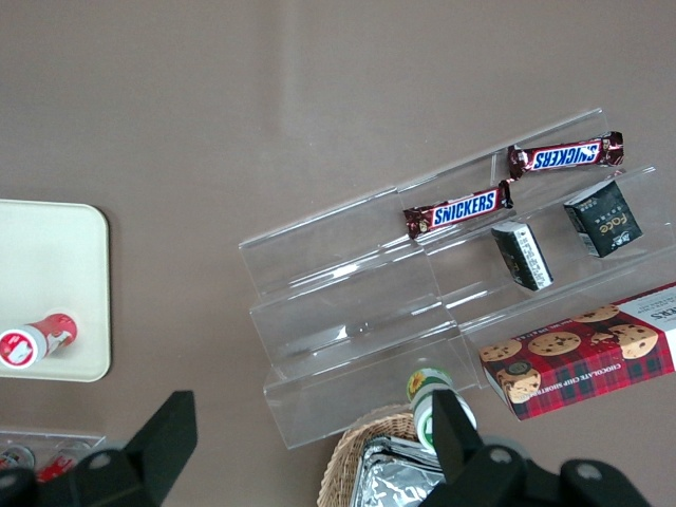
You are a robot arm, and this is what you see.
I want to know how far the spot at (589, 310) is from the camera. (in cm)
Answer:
The camera is 53.6 cm from the spot at (589, 310).
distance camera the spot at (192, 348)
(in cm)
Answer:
It's roughly 59.5 cm from the lens.
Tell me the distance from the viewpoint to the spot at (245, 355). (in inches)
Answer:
23.5 in or so.
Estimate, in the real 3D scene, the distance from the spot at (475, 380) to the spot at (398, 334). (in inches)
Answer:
Just about 4.5 in.
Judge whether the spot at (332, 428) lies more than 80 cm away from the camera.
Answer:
nope
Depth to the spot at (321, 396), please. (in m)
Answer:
It's roughly 0.503 m from the lens.
